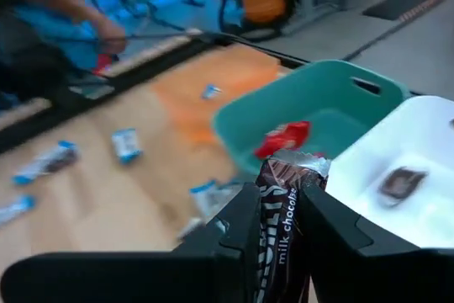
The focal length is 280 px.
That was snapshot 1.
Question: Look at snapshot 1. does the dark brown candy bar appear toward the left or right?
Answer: right

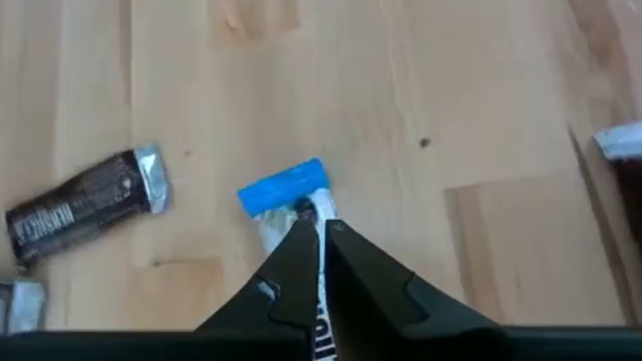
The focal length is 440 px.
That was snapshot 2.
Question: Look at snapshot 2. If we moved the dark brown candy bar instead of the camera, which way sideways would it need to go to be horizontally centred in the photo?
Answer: right

